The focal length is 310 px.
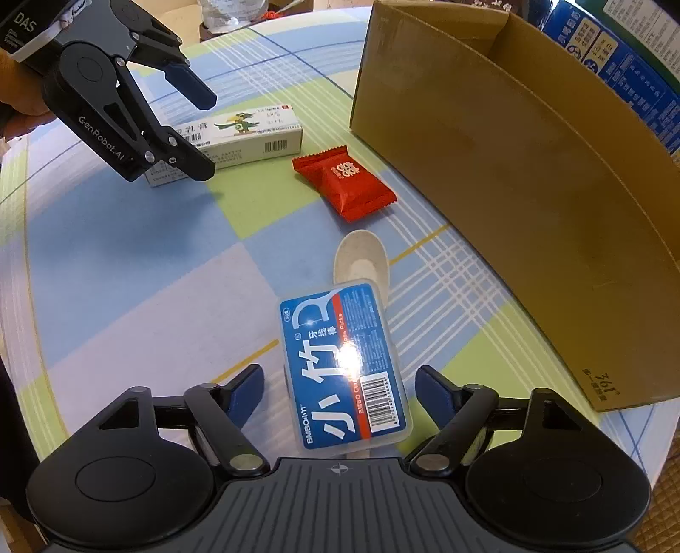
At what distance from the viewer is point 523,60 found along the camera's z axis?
0.767ft

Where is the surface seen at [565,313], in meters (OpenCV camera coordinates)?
(0.156, 0.014, 0.176)

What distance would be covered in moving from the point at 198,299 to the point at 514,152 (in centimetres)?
20.7

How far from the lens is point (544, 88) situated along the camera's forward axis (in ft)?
0.79

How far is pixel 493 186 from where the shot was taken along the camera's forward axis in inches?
6.88

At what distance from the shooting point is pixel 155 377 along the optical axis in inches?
6.36

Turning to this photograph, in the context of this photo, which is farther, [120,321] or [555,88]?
[555,88]

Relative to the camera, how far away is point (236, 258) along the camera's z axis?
7.75 inches

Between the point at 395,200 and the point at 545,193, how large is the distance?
10.4cm

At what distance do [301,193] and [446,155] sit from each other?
0.11 meters

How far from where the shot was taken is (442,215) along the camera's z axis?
23.4cm

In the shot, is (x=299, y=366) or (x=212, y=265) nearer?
(x=299, y=366)

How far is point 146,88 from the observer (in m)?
0.26

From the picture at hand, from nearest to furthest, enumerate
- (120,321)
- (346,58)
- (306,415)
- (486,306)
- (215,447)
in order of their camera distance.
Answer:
(215,447)
(306,415)
(120,321)
(486,306)
(346,58)

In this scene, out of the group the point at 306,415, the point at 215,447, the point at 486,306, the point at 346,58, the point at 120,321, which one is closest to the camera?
the point at 215,447

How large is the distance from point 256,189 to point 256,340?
0.11 m

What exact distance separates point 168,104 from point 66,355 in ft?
0.82

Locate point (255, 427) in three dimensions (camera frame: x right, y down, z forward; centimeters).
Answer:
(-4.5, 7.4, 16.1)

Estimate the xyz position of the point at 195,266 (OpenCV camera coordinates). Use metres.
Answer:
(-0.091, -0.017, 0.191)

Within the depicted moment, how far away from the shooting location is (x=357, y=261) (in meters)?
0.18

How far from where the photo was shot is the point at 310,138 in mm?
247

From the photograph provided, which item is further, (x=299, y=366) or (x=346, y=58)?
(x=346, y=58)

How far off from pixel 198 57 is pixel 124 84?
252 millimetres
